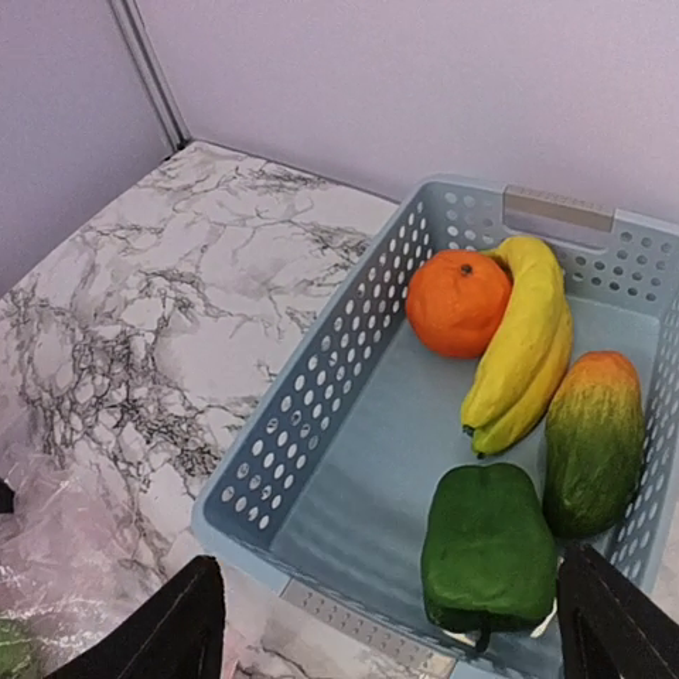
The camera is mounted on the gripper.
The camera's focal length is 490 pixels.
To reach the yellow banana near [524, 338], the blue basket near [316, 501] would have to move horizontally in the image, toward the right.
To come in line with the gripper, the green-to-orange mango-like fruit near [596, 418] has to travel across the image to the left.
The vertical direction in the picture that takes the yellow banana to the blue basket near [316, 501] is down.
